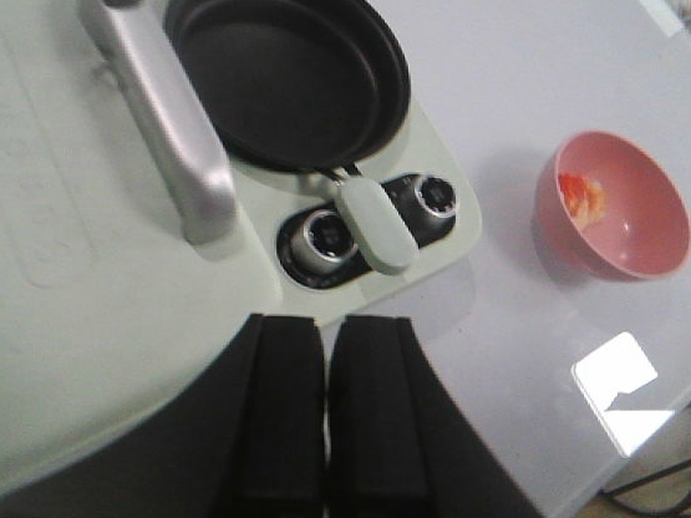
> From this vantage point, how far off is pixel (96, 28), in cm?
26.9 centimetres
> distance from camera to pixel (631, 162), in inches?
20.9 inches
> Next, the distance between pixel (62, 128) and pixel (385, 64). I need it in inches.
9.3 inches
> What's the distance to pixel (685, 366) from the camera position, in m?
0.531 metres
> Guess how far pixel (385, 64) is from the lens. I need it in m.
0.427 metres
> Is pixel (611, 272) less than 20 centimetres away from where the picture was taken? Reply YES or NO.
NO
